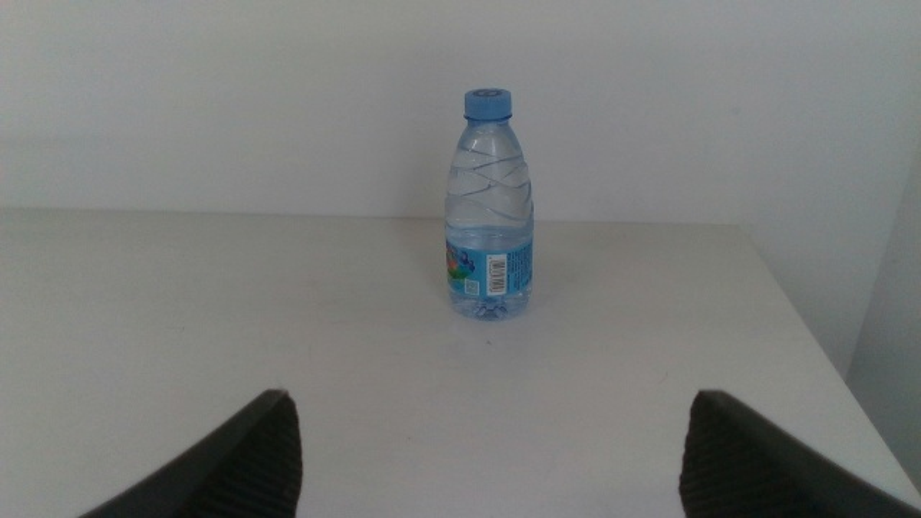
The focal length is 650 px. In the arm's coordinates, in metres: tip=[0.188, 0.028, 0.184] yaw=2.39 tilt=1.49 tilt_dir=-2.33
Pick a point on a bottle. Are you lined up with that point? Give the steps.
Bottle: at (487, 200)
Spot straight below the gripper: below the image
Error right in the image ≈ 0.011 m
Error up in the image ≈ 0.334 m
Image right, in the arm's axes = (cos(yaw), sin(yaw)) = (cos(2.39), sin(2.39)) = (-0.731, 0.683)
Image up, in the arm's axes = (-sin(yaw), cos(yaw)) = (-0.683, -0.731)
Move = error right * image right + error up * image up = 0.011 * (-0.731, 0.683) + 0.334 * (-0.683, -0.731) = (-0.236, -0.237) m
New position = tip + move = (0.188, 0.028) + (-0.236, -0.237) = (-0.048, -0.209) m
Length of the move = sqrt((-0.236)^2 + (-0.237)^2) = 0.334 m
Lined up (within 0.02 m)? 0.334 >= 0.02, so no
